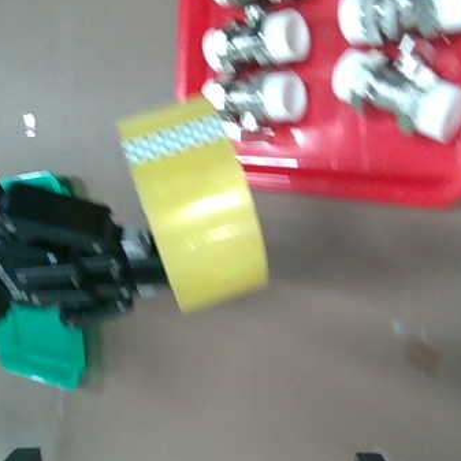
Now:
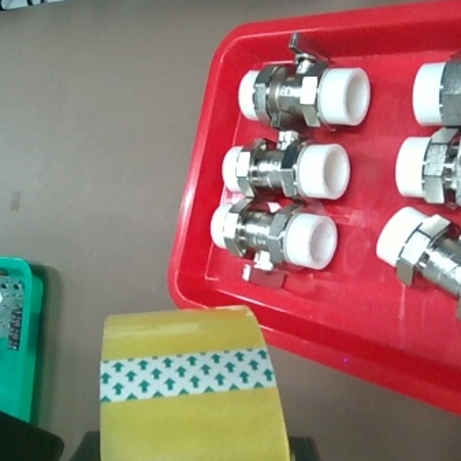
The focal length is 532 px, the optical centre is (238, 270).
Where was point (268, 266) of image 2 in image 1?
[255, 126]
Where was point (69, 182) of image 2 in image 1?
[75, 97]
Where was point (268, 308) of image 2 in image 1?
[260, 159]
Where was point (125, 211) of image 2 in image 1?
[129, 111]
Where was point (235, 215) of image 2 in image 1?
[221, 88]
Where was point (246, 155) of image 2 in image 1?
[223, 35]
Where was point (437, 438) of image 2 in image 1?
[400, 233]
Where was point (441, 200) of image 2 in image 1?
[378, 41]
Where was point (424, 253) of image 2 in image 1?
[370, 86]
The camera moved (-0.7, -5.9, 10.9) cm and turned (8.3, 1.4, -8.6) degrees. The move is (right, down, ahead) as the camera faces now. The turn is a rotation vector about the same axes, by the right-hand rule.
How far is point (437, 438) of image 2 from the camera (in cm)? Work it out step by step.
Match in image 1: (400, 233)
Lens distortion: small
Without the rotation = (400, 233) rotated by (-8.3, -1.4, 8.6) degrees = (384, 334)
Disparity in y = 334 - 438 = -104 px
Pixels from centre = 334 - 270 = 64 px
Depth = (focal length * move down - pixels from centre * move ahead) / disparity = (532 * (-5.9) - 64 * 10.9) / (-104) = (-3138.8 - 697.6) / (-104) = -3836.4 / (-104) = 36.9 cm
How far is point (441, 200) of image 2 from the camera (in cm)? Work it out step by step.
Match in image 1: (378, 41)
Lens distortion: small
Without the rotation = (378, 41) rotated by (-8.3, -1.4, 8.6) degrees = (383, 149)
Disparity in x = 383 - 441 = -58 px
Pixels from centre = 383 - 238 = 145 px
Depth = (focal length * move right - pixels from centre * move ahead) / disparity = (532 * (-0.7) - 145 * 10.9) / (-58) = (-372.4 - 1580.5) / (-58) = -1952.9 / (-58) = 33.7 cm
